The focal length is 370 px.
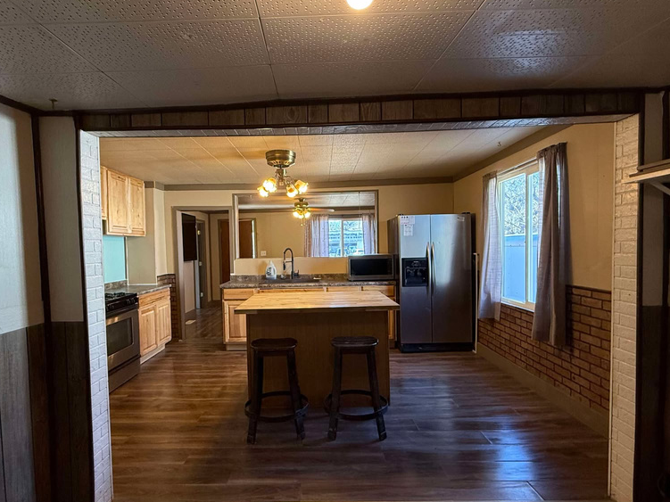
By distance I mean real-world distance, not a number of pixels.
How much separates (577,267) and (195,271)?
6.65 meters

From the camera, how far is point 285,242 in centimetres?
882

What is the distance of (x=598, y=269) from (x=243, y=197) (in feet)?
15.8

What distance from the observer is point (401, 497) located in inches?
79.9

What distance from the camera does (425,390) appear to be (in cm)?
352

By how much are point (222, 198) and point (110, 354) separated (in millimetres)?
2670

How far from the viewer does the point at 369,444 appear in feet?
8.45

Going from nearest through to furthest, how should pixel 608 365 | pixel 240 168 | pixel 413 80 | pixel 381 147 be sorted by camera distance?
1. pixel 413 80
2. pixel 608 365
3. pixel 381 147
4. pixel 240 168

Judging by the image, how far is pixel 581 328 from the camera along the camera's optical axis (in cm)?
289

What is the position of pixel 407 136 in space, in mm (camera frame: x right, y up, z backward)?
(609, 980, -3285)

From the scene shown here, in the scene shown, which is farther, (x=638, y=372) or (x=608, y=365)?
(x=608, y=365)

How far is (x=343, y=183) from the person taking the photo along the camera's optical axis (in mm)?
5462

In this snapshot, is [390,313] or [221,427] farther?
[390,313]

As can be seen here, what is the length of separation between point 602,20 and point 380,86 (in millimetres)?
812

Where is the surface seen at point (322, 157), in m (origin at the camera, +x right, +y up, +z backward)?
(-0.15, 0.99, -4.00)

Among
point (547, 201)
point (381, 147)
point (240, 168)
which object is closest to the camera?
point (547, 201)

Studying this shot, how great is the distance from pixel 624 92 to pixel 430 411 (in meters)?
2.48

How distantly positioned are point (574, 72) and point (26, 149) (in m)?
2.55

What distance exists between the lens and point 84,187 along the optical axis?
6.08 feet

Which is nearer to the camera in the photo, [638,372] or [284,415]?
[638,372]

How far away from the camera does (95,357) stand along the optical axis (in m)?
1.89

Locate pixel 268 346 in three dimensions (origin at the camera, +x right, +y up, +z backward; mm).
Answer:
(-485, -690, -2654)

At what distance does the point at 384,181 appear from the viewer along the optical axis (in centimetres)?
542
